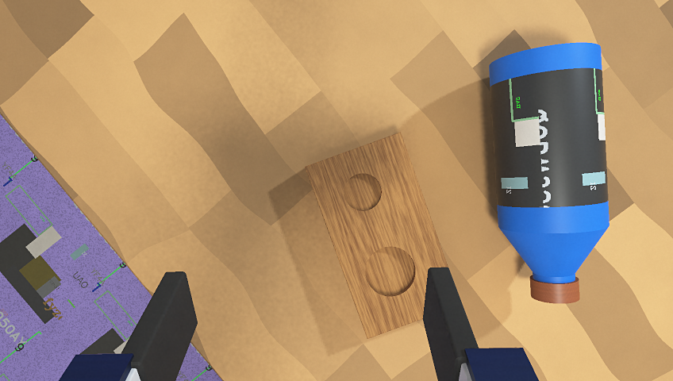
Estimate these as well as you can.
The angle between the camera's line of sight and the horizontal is 87 degrees.
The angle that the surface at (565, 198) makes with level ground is 13 degrees.
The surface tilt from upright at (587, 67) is 71 degrees.
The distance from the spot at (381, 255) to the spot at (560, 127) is 14.2 cm.
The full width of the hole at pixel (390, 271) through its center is 3.6 cm.
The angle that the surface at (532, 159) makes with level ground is 42 degrees.
